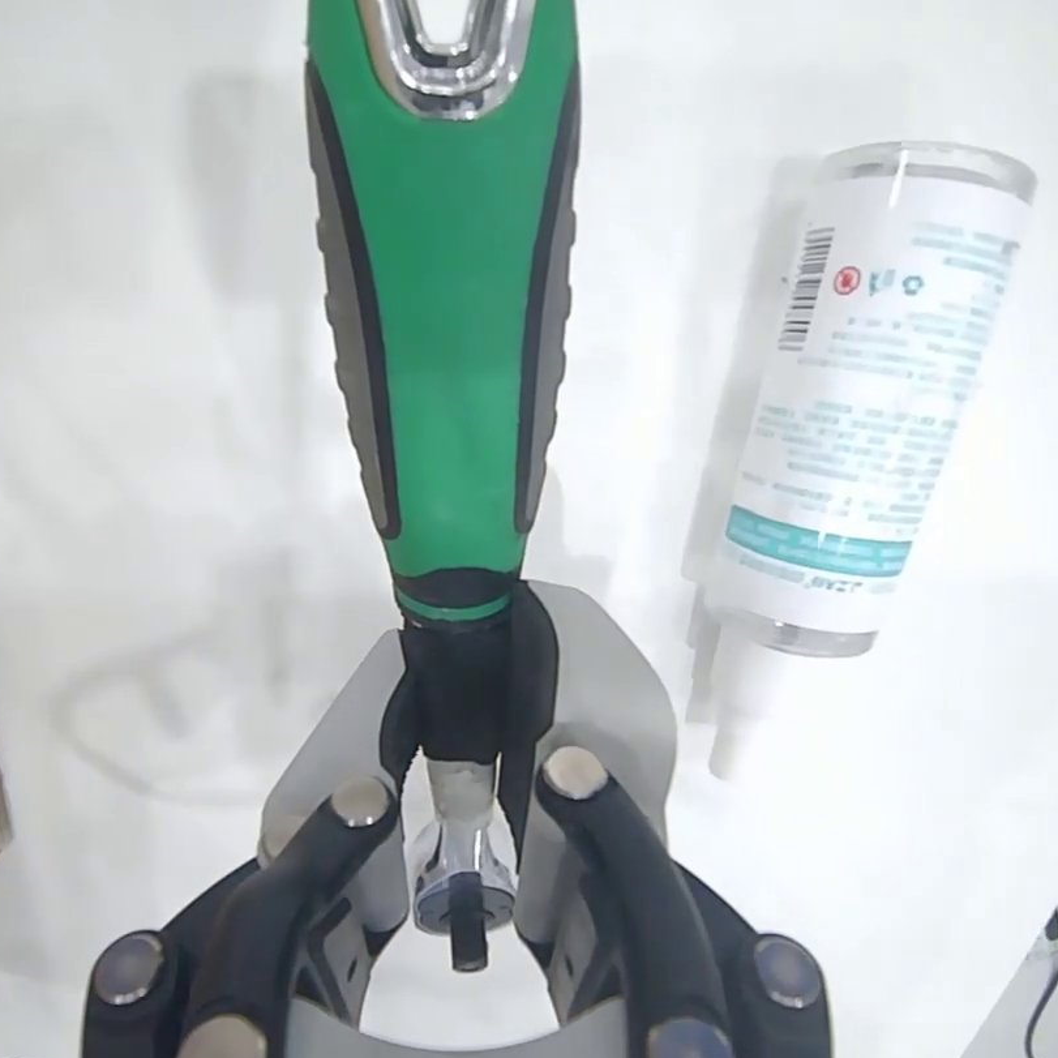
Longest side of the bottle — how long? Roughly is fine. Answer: 5 inches
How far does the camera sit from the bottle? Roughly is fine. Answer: 5 inches
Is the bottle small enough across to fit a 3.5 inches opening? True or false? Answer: true
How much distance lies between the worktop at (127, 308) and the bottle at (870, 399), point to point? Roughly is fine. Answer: 6 inches
